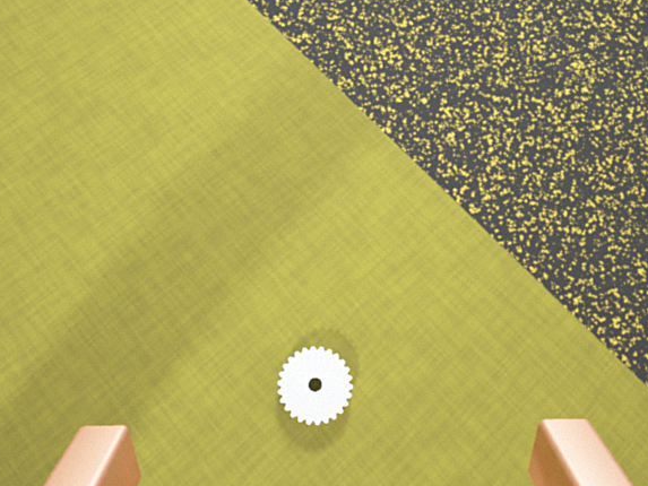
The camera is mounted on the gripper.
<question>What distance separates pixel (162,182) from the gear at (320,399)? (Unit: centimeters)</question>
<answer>23.6 cm</answer>
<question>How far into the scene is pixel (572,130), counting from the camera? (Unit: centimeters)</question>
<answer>127.0 cm</answer>
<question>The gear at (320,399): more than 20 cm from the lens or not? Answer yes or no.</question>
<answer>yes</answer>
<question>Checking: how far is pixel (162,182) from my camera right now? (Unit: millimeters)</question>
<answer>408 mm</answer>
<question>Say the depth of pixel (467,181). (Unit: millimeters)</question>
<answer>1215 mm</answer>
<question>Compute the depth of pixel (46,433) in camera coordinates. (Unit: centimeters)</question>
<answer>34.8 cm</answer>
